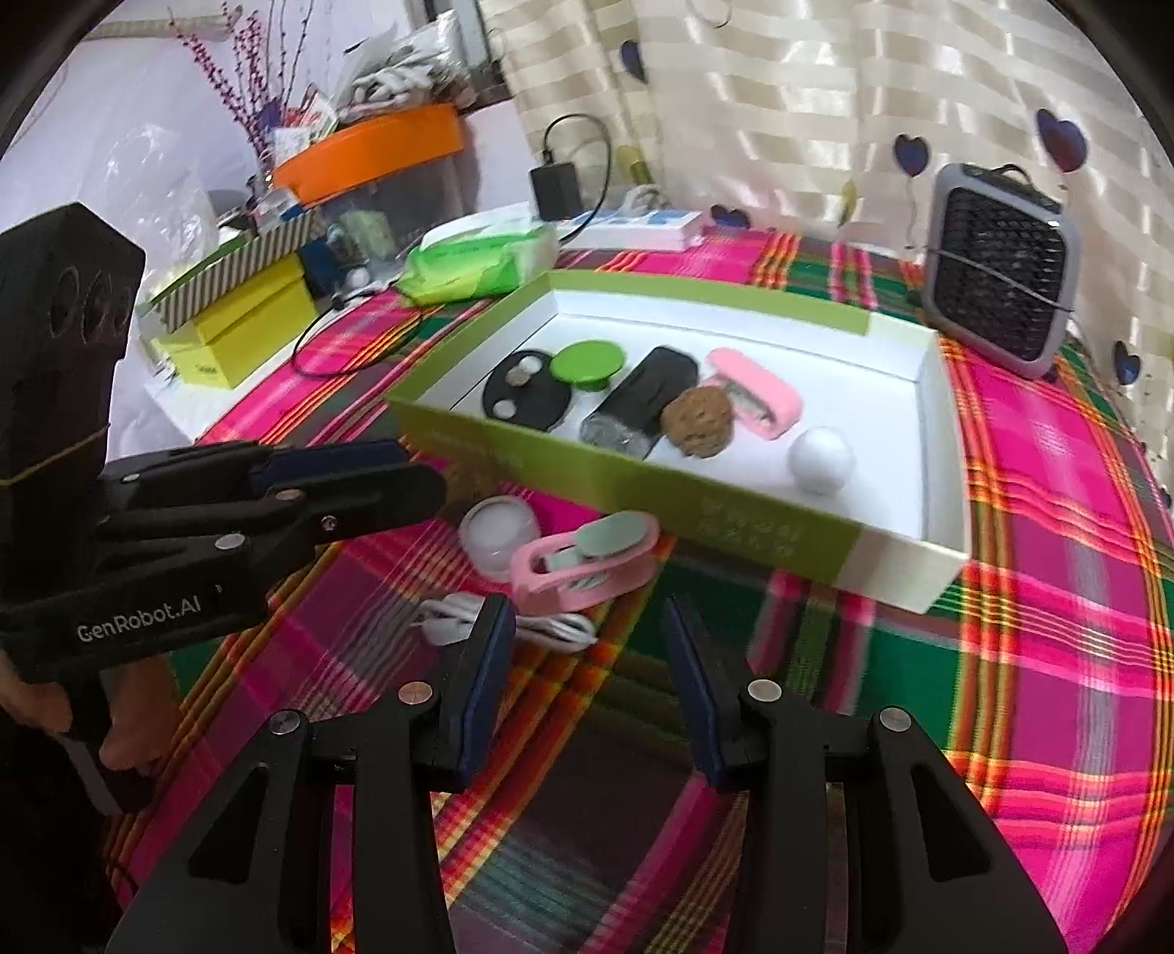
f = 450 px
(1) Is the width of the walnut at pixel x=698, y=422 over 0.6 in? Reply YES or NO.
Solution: YES
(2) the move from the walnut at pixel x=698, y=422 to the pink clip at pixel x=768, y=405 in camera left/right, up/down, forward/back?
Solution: Right: 1.3 in, up: 0.4 in, forward: 0.3 in
